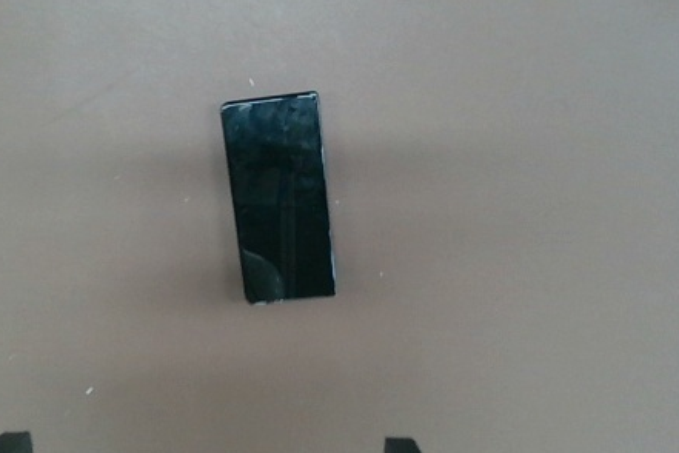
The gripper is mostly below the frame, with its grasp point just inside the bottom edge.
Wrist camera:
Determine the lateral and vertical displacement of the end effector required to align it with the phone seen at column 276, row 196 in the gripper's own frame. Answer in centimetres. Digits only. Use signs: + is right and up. 3.1, 5.4
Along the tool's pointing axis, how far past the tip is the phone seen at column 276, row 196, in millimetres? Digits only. 294
